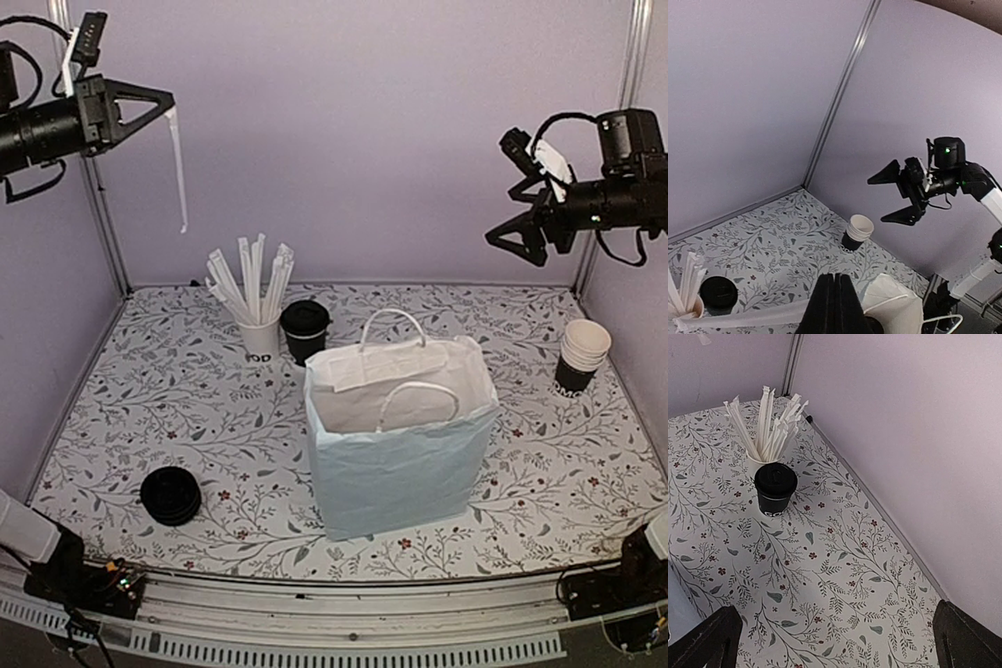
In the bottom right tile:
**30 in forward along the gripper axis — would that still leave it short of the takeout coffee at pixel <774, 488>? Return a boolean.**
false

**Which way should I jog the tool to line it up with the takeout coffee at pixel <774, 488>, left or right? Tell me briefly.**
The takeout coffee at pixel <774, 488> lies to the gripper's left.

